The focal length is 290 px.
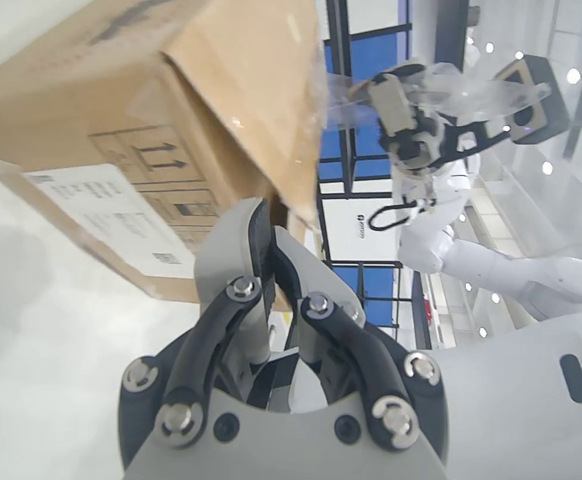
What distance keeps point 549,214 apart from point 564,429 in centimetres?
511.1

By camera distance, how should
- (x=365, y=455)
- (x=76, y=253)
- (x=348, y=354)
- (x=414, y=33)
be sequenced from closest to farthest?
1. (x=365, y=455)
2. (x=348, y=354)
3. (x=76, y=253)
4. (x=414, y=33)

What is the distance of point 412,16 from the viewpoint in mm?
2280

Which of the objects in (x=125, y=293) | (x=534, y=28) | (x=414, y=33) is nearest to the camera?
(x=125, y=293)

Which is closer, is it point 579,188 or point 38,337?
point 38,337

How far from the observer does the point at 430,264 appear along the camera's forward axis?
597mm

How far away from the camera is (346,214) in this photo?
3.568 meters

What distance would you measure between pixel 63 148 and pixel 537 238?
5382 mm

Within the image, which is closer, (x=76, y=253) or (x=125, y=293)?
(x=76, y=253)

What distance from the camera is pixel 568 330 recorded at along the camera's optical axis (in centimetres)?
41.0

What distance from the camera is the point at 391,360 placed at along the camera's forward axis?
0.238 ft

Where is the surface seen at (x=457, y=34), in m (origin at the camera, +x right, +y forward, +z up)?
(0.443, 0.702, 0.543)

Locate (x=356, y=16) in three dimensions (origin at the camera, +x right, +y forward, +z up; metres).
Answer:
(0.579, 2.370, 1.982)

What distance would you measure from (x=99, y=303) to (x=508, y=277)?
0.693 metres

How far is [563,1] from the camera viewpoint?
3.158 meters

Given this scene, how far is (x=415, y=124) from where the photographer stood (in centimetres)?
22.3

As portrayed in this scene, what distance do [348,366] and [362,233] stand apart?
12.256ft

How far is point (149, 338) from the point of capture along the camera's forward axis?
1.000 ft

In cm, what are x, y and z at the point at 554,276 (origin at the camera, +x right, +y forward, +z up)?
(49.6, 51.4, -7.0)

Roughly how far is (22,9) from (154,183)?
0.182 metres

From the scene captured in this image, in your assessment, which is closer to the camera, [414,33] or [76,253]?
[76,253]

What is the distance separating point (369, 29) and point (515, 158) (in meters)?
3.722

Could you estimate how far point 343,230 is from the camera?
3726 mm
